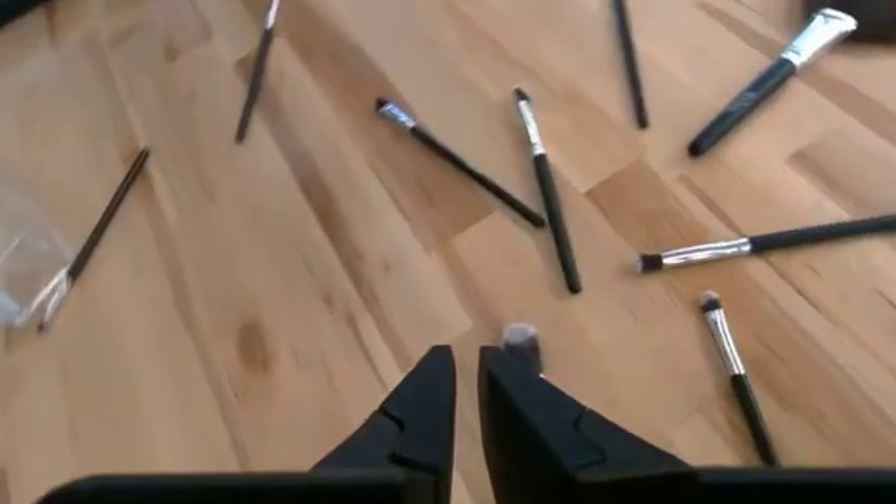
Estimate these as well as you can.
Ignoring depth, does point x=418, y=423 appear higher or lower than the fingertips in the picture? Point x=418, y=423 is lower in the picture.
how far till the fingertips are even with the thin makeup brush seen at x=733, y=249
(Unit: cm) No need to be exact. I'd say 13 cm.
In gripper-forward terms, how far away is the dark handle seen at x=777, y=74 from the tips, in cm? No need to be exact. The dark handle seen at x=777, y=74: 19 cm.
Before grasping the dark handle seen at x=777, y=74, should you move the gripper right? Yes.
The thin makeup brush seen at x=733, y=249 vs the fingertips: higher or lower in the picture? In the picture, the thin makeup brush seen at x=733, y=249 appears higher than the fingertips.
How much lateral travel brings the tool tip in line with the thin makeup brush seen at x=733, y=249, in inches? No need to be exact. Roughly 5 in right.
